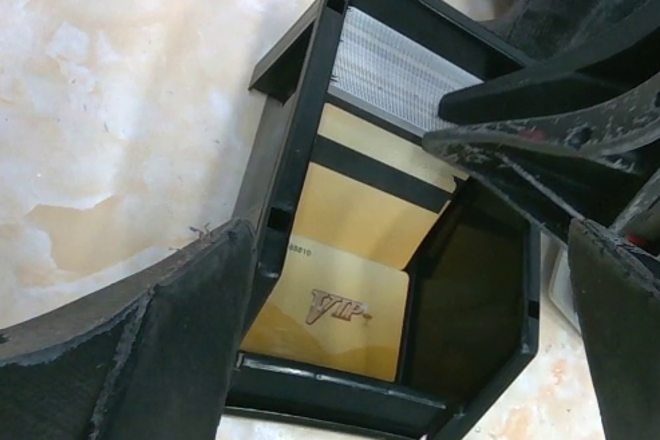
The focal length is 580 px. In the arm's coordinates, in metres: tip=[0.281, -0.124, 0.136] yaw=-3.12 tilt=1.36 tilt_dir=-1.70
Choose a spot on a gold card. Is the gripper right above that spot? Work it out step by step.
Gold card: at (331, 317)
Going straight down, the gripper lands at: (240, 309)
Gap right in the image ~ 0.042 m
Gap up in the image ~ 0.001 m
Image right, in the arm's axes = (cos(yaw), sin(yaw)) = (cos(-3.12), sin(-3.12)) = (-1.000, -0.022)
Image up, in the arm's axes = (-sin(yaw), cos(yaw)) = (0.022, -1.000)
Move = gap right * image right + gap up * image up = 0.042 * (-1.000, -0.022) + 0.001 * (0.022, -1.000) = (-0.042, -0.002) m
Target = tip + move = (0.281, -0.124) + (-0.042, -0.002) = (0.239, -0.126) m
Distance to move = sqrt((-0.042)**2 + (-0.002)**2) = 0.042 m
Lined up (within 0.02 m)? 0.042 >= 0.02, so no
